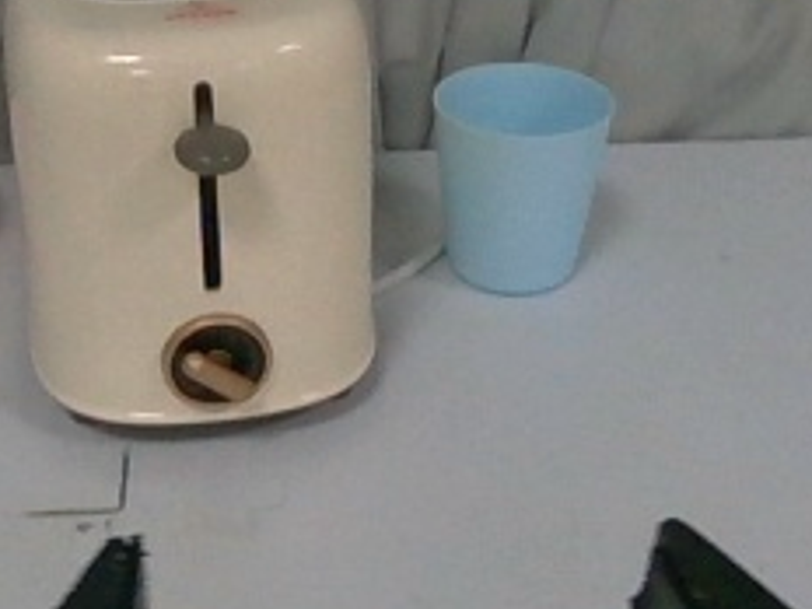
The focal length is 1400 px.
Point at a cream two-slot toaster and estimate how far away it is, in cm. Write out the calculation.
Location: (190, 120)
Edge pixels: (15, 157), (371, 134)
Size in pixels = √((371 - 15)² + (157 - 134)²) = 357 px
Real size ≈ 12.5 cm
Depth = focal length · real size / size in pixels = 1400 · 12.5 / 357 = 49.0 cm
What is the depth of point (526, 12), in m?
0.681
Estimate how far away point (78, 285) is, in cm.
49.4
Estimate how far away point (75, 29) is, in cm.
46.7
